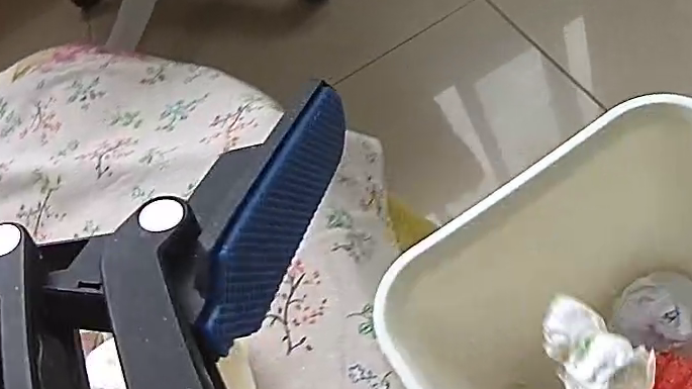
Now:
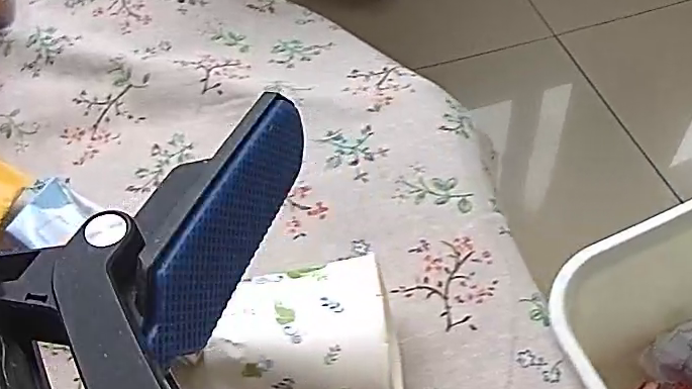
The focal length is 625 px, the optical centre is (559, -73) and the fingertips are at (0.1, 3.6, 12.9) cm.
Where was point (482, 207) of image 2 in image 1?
[318, 226]
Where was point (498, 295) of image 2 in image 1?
[327, 314]
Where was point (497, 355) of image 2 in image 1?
[329, 373]
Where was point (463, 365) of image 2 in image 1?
[304, 385]
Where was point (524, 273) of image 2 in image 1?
[356, 286]
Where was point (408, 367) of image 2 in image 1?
out of view
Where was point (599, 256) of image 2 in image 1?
[421, 257]
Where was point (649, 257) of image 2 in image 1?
[493, 239]
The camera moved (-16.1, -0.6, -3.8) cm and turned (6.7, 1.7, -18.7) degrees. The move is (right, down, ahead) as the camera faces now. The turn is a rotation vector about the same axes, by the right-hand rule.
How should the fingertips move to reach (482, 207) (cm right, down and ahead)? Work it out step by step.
Match in image 1: (318, 226)
Lens distortion: too large to triangulate
Depth ≈ 32.3 cm
Right of the camera ≈ -4.3 cm
Down from the camera ≈ 15.7 cm
Offset = (right, down, depth) - fingertips = (-4.3, 15.7, 32.3) - (0.1, 3.6, 12.9) = (-4.4, 12.1, 19.4) cm
If I closed now, would that point be between the fingertips? no
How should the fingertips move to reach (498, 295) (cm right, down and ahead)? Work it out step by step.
Match in image 1: (327, 314)
Lens distortion: too large to triangulate
Depth ≈ 27.5 cm
Right of the camera ≈ -3.1 cm
Down from the camera ≈ 18.6 cm
Offset = (right, down, depth) - fingertips = (-3.1, 18.6, 27.5) - (0.1, 3.6, 12.9) = (-3.2, 15.0, 14.6) cm
If I closed now, would that point be between the fingertips? no
